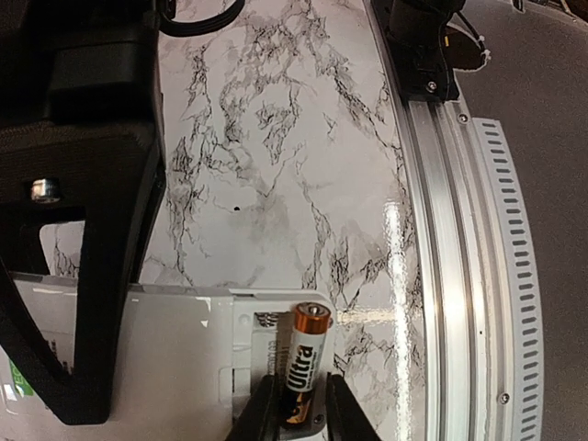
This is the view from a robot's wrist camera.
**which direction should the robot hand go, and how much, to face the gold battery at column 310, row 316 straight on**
0.1 in to the right, 1.2 in up

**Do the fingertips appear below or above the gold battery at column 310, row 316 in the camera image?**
below

